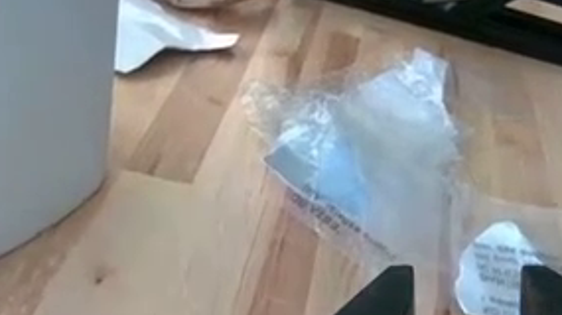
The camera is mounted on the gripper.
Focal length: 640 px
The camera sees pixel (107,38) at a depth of fourteen inches.
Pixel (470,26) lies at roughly twenty-six inches from the camera.
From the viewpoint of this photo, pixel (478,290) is fifteen inches away.
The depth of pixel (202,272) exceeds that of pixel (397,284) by eleven inches.
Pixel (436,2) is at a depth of twenty-six inches.
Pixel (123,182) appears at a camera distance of sixteen inches.
